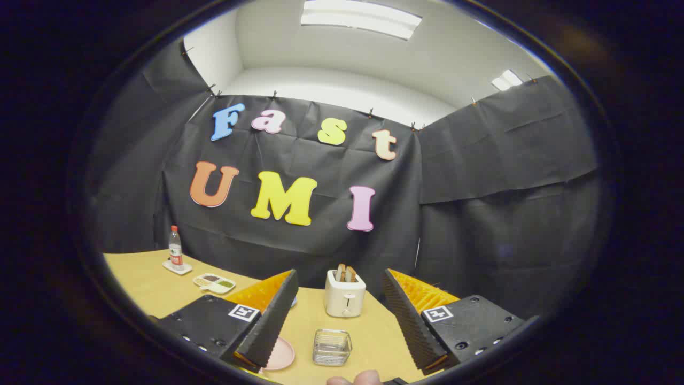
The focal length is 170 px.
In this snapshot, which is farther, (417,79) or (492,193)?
(417,79)

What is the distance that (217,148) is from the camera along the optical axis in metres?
0.759

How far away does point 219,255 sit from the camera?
67.4 cm

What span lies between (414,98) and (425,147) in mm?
808

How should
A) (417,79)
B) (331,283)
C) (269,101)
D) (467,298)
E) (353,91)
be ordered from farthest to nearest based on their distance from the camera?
(417,79)
(353,91)
(269,101)
(331,283)
(467,298)

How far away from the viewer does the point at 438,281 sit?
2.309 feet

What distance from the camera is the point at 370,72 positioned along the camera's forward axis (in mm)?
1328

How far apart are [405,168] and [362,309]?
2.965 ft

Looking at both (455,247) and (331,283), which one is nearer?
(331,283)

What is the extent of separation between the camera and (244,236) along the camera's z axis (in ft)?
2.419

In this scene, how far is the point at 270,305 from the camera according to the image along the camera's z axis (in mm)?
77

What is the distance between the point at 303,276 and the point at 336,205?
18.35 inches

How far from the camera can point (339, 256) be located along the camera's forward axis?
0.847 metres

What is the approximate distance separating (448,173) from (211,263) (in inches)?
56.59

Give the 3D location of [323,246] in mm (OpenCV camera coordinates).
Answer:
(-118, 290, 833)

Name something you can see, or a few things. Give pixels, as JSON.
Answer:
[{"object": "wire cutlery holder", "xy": [332, 347]}, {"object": "table", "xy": [374, 331]}]

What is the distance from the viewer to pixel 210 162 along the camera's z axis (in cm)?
73.8

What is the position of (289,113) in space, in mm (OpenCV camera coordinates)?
(-353, -580, 899)
